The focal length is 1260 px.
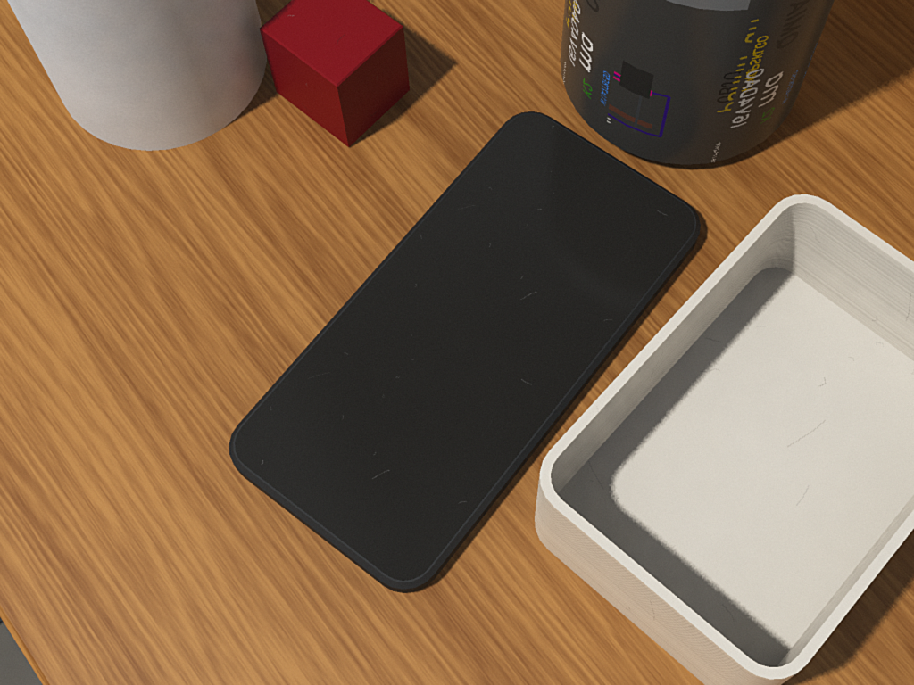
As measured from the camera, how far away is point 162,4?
1.146 ft

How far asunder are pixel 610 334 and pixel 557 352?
0.017 meters

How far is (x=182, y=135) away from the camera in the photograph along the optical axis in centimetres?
40.3

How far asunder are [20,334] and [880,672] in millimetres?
266

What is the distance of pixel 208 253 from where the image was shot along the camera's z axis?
39.3cm

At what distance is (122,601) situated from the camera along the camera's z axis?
0.350 meters

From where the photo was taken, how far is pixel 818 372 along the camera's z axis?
1.209 ft

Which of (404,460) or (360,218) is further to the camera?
(360,218)

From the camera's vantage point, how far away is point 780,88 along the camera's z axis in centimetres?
37.0

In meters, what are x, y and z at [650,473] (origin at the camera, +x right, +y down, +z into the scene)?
(0.055, 0.037, 0.358)

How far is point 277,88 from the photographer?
41.3 cm

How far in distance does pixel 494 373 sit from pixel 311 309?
0.061 m

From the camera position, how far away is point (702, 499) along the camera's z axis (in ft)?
1.162

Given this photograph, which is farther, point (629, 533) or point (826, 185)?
point (826, 185)

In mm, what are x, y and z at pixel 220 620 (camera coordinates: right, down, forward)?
(-65, 76, 347)

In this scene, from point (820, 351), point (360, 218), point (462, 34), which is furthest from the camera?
point (462, 34)

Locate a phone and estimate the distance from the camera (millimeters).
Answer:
(463, 349), 369 millimeters

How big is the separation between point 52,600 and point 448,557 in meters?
0.111
